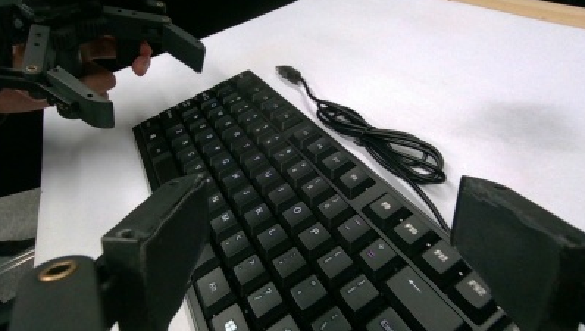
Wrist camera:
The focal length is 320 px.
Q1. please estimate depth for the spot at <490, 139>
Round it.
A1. 9 in

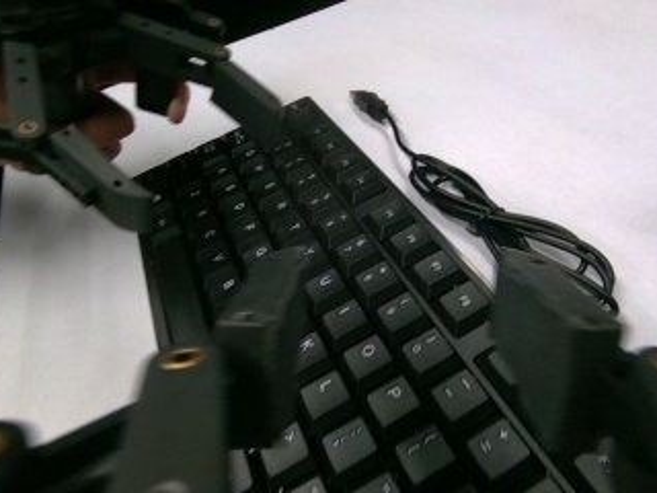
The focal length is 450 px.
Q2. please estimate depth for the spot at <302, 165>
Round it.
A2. 10 in

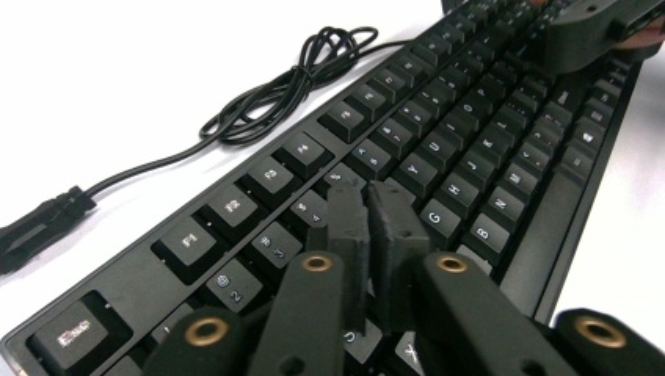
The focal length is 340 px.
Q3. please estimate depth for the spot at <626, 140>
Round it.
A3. 8 in

